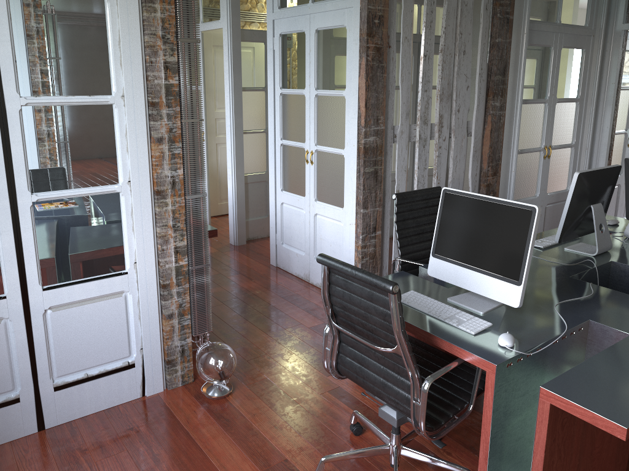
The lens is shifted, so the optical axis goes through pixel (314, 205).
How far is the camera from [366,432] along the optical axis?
8.79 ft

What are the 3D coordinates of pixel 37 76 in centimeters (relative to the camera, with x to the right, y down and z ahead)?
(-122, -57, 240)

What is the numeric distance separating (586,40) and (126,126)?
410 centimetres

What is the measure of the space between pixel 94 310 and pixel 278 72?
261cm

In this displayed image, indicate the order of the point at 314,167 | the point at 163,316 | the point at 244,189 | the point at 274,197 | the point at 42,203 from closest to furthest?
the point at 42,203 < the point at 163,316 < the point at 314,167 < the point at 274,197 < the point at 244,189

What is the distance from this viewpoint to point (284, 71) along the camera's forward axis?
14.9 ft

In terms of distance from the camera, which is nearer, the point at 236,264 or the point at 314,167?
the point at 314,167

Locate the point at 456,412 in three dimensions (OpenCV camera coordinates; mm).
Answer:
(549, 802, 2100)

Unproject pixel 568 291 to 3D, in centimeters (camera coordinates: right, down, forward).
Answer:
(119, 40, 254)

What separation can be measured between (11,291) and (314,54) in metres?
2.67

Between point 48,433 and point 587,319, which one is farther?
point 48,433

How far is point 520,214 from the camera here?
85.5 inches

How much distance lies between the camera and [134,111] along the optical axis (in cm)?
265

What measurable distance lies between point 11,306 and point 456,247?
204 centimetres

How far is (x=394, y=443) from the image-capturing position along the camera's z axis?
2315mm

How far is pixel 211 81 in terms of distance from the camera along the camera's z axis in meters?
6.50

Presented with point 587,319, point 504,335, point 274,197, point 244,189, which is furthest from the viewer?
point 244,189

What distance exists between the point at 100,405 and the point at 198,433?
0.58 meters

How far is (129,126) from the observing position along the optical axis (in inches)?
104

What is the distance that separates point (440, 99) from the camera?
383 centimetres

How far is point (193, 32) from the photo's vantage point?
2.71m

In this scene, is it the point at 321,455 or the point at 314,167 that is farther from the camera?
the point at 314,167

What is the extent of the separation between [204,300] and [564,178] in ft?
11.9
